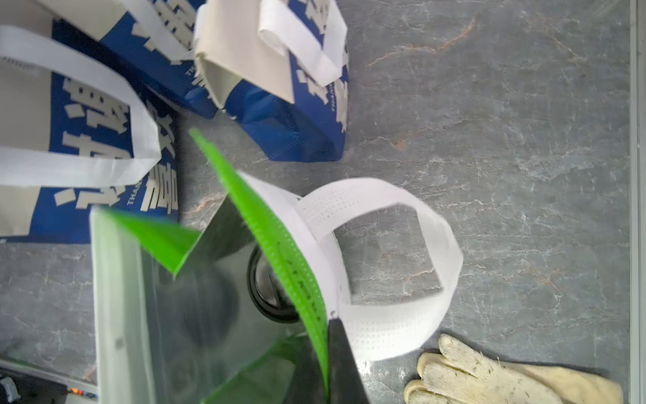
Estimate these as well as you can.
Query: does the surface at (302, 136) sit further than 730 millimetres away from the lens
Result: no
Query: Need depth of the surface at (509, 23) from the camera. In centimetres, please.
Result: roughly 38.9 centimetres
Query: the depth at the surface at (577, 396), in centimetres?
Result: roughly 33.0 centimetres
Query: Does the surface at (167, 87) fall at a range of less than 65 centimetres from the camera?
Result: yes
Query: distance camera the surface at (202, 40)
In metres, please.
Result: roughly 0.152 metres
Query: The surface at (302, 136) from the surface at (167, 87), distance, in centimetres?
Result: roughly 17.8 centimetres
